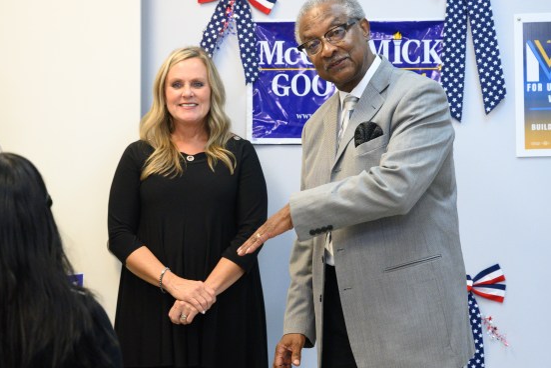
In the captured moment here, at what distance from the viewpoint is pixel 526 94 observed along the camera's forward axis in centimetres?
326

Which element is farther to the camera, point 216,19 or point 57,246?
point 216,19

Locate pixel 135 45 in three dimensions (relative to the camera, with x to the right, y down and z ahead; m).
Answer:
(-0.59, -0.58, 3.16)

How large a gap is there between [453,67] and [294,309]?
59.7 inches

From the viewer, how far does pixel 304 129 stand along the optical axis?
230cm

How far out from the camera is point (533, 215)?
10.7ft

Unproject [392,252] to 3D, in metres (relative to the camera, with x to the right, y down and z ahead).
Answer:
(0.30, 0.17, 1.92)

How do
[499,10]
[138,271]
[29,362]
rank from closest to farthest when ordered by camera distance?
1. [29,362]
2. [138,271]
3. [499,10]

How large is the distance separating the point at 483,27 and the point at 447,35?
0.51 ft

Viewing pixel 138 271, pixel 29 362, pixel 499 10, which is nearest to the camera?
pixel 29 362

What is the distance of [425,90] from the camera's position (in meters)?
1.95

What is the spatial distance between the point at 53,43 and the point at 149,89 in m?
0.44

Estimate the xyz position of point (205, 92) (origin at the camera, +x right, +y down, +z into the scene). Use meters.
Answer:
(-0.27, -0.35, 2.93)

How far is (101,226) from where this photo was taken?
3.18 meters

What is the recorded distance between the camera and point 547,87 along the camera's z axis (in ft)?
10.7

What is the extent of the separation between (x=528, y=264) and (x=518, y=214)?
0.22 meters

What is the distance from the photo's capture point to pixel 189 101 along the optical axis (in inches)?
115

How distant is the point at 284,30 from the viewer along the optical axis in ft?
10.8

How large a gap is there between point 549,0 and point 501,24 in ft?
0.74

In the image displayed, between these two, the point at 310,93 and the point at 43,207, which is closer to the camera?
the point at 43,207

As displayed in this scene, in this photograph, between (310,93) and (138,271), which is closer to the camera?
(138,271)

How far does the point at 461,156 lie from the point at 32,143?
1835 millimetres

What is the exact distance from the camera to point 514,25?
128 inches
